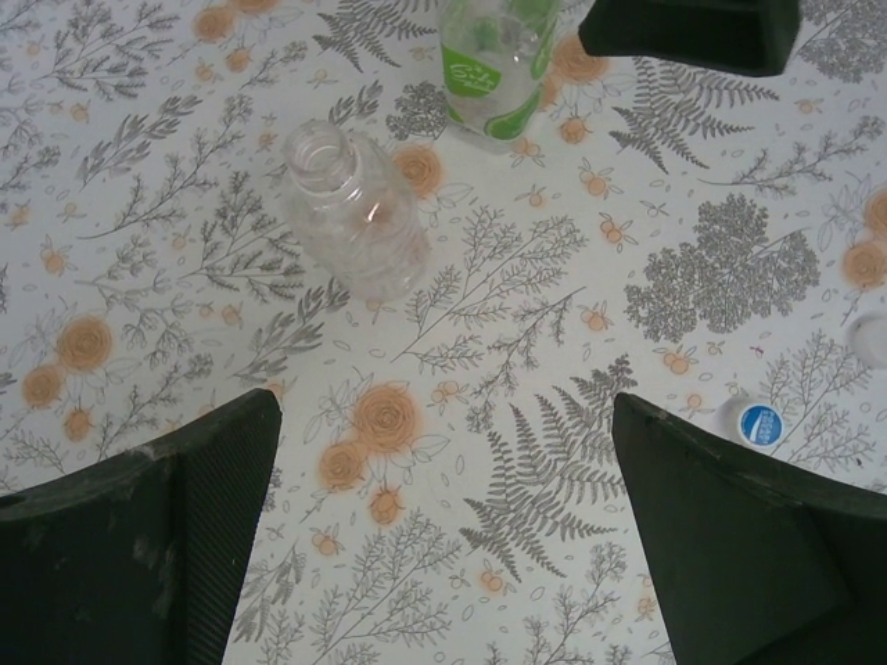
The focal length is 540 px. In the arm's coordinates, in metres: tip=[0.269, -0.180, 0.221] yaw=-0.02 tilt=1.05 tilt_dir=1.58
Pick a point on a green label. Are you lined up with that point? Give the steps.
Green label: at (469, 76)
Going straight down, the gripper lands at: (465, 421)
Error right in the image: about 0.005 m
Error up in the image: about 0.188 m
Image right, in the arm's axes = (cos(yaw), sin(yaw)) = (cos(-0.02), sin(-0.02)) = (1.000, -0.020)
Image up, in the arm's axes = (-sin(yaw), cos(yaw)) = (0.020, 1.000)
Move = error right * image right + error up * image up = 0.005 * (1.000, -0.020) + 0.188 * (0.020, 1.000) = (0.009, 0.188) m
Target = tip + move = (0.269, -0.180) + (0.009, 0.188) = (0.278, 0.008) m
Length of the move = sqrt(0.009^2 + 0.188^2) = 0.188 m
Lined up (within 0.02 m)? 0.188 >= 0.02, so no
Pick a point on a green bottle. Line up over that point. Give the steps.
Green bottle: at (494, 40)
Going straight down, the gripper lands at: (465, 421)
Error right in the image: about 0.019 m
Error up in the image: about 0.189 m
Image right, in the arm's axes = (cos(yaw), sin(yaw)) = (cos(-0.02), sin(-0.02)) = (1.000, -0.020)
Image up, in the arm's axes = (-sin(yaw), cos(yaw)) = (0.020, 1.000)
Move = error right * image right + error up * image up = 0.019 * (1.000, -0.020) + 0.189 * (0.020, 1.000) = (0.023, 0.189) m
Target = tip + move = (0.269, -0.180) + (0.023, 0.189) = (0.292, 0.009) m
Length of the move = sqrt(0.023^2 + 0.189^2) = 0.190 m
Already lined up (within 0.02 m)? 0.190 >= 0.02, so no
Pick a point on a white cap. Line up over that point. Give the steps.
White cap: at (861, 338)
Going straight down, the gripper lands at: (465, 421)
Error right in the image: about 0.256 m
Error up in the image: about 0.052 m
Image right, in the arm's axes = (cos(yaw), sin(yaw)) = (cos(-0.02), sin(-0.02)) = (1.000, -0.020)
Image up, in the arm's axes = (-sin(yaw), cos(yaw)) = (0.020, 1.000)
Move = error right * image right + error up * image up = 0.256 * (1.000, -0.020) + 0.052 * (0.020, 1.000) = (0.257, 0.047) m
Target = tip + move = (0.269, -0.180) + (0.257, 0.047) = (0.526, -0.133) m
Length of the move = sqrt(0.257^2 + 0.047^2) = 0.261 m
Already lined up (within 0.02 m)? 0.261 >= 0.02, so no
